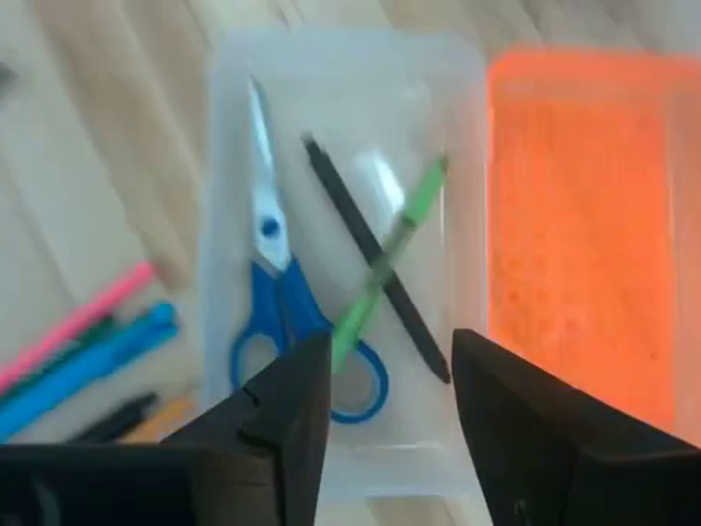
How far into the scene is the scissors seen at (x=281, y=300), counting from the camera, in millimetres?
239 mm
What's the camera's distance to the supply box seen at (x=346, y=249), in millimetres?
251 mm
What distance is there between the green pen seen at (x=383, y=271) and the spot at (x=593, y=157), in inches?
5.5 in
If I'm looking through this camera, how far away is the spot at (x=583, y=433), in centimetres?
6.1 cm
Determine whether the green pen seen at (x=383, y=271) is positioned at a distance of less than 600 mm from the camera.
yes
